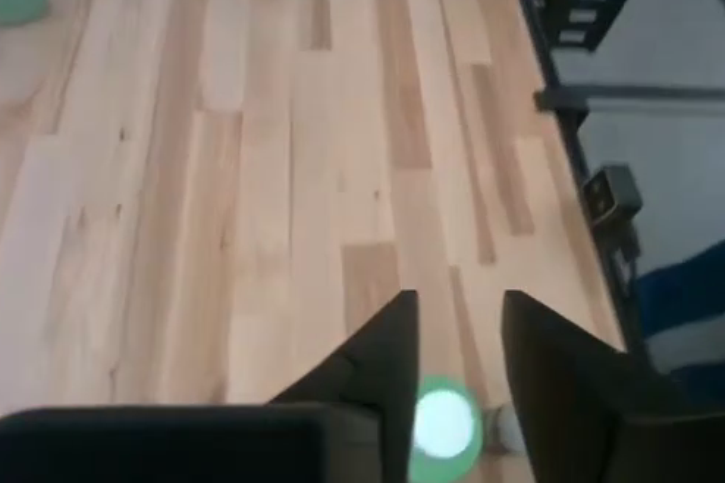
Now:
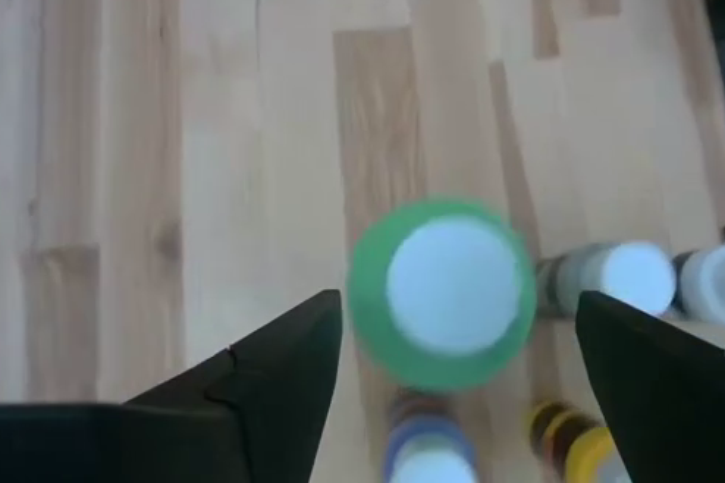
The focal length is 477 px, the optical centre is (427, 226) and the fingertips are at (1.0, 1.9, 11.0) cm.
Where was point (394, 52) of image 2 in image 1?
[384, 260]
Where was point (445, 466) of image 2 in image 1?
out of view
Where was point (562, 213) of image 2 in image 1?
[501, 371]
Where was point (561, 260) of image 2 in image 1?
[500, 410]
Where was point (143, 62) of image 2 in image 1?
[207, 266]
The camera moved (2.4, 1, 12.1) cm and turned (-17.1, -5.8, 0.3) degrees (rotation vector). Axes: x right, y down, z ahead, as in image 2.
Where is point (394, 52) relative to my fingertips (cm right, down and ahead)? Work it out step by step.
Same point in image 1: (384, 260)
Lens distortion: small
With the camera's turn undone = (384, 260) rotated by (17.1, 5.8, -0.3) degrees = (432, 116)
Disparity in y = 116 − 52 = 64 px
Pixels from centre = 116 − 226 = -110 px
Depth = (focal length × move down − pixels from centre × move ahead) / disparity = (477 × 1 − (-110) × 12.1) / 64 = (477 − (-1331)) / 64 = 1808 / 64 = 28.2 cm
Right of the camera = (x − centre x) × depth / focal length = (394 − 427) × 28.2 / 477 = -2.0 cm
Down from the camera = (y − centre y) × depth / focal length = (52 − 226) × 28.2 / 477 = -10.3 cm
Offset = (right, down, depth) − fingertips = (-2.0, -10.3, 28.2) − (1.0, 1.9, 11.0) = (-3.0, -12.2, 17.2) cm
Would closing now pinch that exact spot? no
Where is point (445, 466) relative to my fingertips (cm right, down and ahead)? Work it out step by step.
Same point in image 1: out of view, so can't triangulate
Estimated depth ≈ 14.9 cm
Right of the camera = (x − centre x) × depth / focal length = (445 − 427) × 14.9 / 477 = 0.6 cm
Down from the camera = (y − centre y) × depth / focal length = (466 − 226) × 14.9 / 477 = 7.5 cm
Offset = (right, down, depth) − fingertips = (0.6, 7.5, 14.9) − (1.0, 1.9, 11.0) = (-0.4, 5.6, 3.9) cm
Would closing now pinch that exact spot? no
